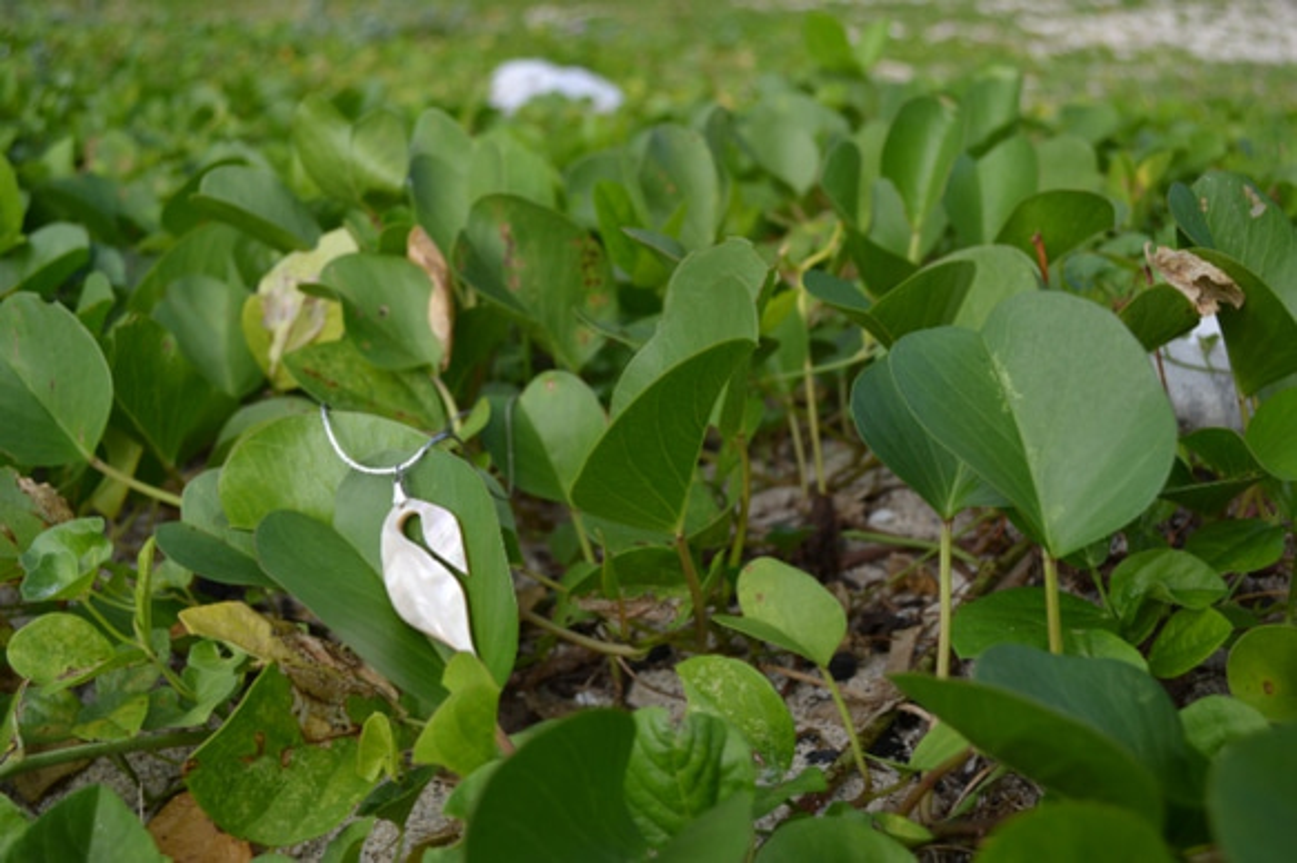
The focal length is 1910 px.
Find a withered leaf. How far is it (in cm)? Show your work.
Pixel: (1195, 279)
Edges: (1144, 248), (1242, 305)
Apparent size = √((1242 − 1144)² + (305 − 248)²) = 113 px
True size ≈ 3.5 cm
Depth = focal length × true size / apparent size = 1910 × 3.5 / 113 = 59.2 cm
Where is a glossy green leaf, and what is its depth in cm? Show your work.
Pixel: (1046, 412)
Edges: (926, 330), (1157, 492)
Apparent size = √((1157 − 926)² + (492 − 330)²) = 282 px
True size ≈ 8.1 cm
Depth = focal length × true size / apparent size = 1910 × 8.1 / 282 = 54.9 cm
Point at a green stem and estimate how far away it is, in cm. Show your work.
Pixel: (944, 601)
Edges: (942, 679), (946, 519)
Apparent size = √((946 − 942)² + (679 − 519)²) = 160 px
True size ≈ 5.0 cm
Depth = focal length × true size / apparent size = 1910 × 5.0 / 160 = 59.7 cm
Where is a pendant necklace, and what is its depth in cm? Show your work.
Pixel: (414, 561)
Edges: (328, 405), (461, 650)
Apparent size = √((461 − 328)² + (650 − 405)²) = 279 px
True size ≈ 8.4 cm
Depth = focal length × true size / apparent size = 1910 × 8.4 / 279 = 57.5 cm
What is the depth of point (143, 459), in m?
0.770
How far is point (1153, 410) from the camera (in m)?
0.525
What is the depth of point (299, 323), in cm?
79.3
